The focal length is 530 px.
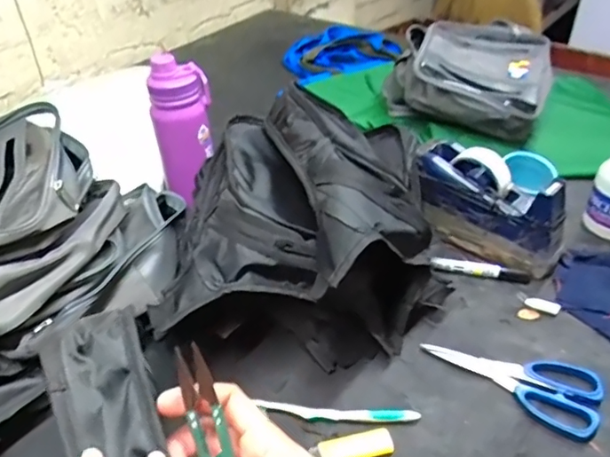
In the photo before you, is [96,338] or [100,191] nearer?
[96,338]

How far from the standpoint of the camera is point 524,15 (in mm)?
1882

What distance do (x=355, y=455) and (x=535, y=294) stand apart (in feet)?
1.03

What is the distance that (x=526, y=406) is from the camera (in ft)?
1.74

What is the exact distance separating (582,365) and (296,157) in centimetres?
37.5

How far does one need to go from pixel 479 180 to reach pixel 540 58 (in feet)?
1.20

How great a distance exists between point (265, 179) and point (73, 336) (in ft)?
1.04

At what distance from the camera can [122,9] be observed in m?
1.28

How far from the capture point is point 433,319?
2.051ft

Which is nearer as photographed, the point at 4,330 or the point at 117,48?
the point at 4,330

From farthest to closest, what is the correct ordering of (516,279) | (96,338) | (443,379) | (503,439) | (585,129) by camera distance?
(585,129)
(516,279)
(443,379)
(503,439)
(96,338)

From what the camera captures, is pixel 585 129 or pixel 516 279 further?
pixel 585 129

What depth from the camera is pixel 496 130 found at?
86.5 centimetres

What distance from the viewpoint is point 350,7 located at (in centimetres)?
181.6

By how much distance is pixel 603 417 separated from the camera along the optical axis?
516 mm

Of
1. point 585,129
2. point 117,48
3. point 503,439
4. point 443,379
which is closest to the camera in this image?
point 503,439

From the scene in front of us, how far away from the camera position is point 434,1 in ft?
7.42

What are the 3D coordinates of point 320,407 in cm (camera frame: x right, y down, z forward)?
(1.5, 18.2, 53.7)

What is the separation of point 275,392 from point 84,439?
282 millimetres

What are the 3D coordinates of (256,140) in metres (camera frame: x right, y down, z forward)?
(-0.061, -0.109, 0.664)

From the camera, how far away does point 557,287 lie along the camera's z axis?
662mm

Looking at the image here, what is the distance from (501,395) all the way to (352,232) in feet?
0.78

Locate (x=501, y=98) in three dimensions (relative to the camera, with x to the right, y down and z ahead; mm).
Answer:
(317, -211, 865)
